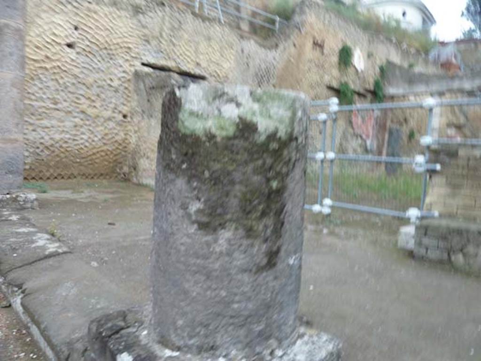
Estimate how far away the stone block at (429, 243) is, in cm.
300.2
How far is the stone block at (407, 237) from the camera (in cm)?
332.8
